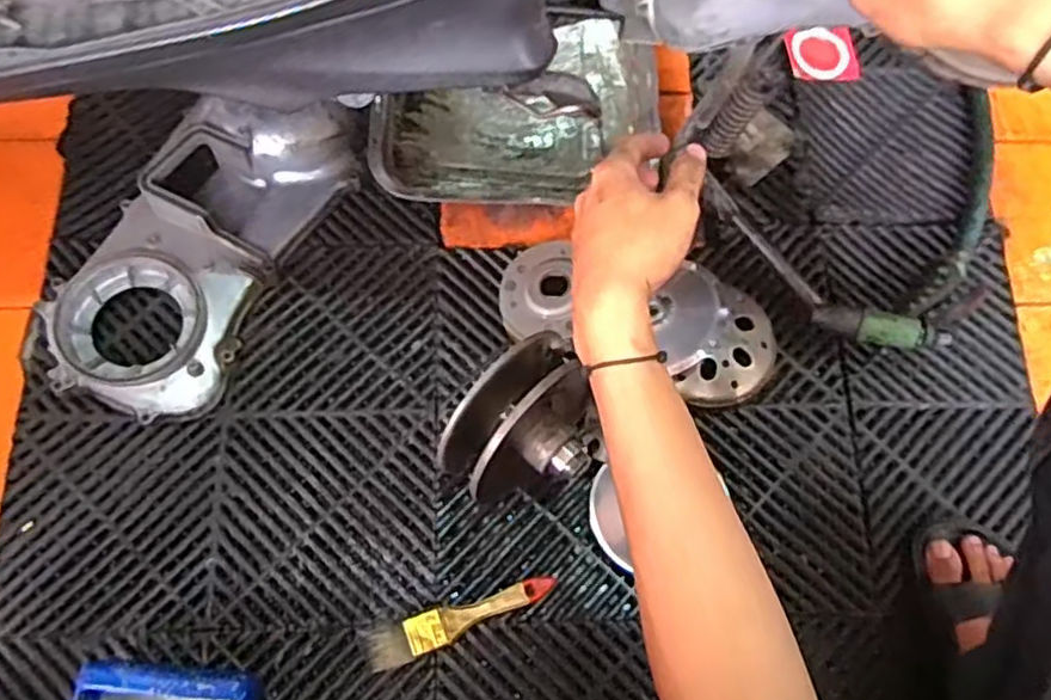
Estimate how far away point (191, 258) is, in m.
0.737
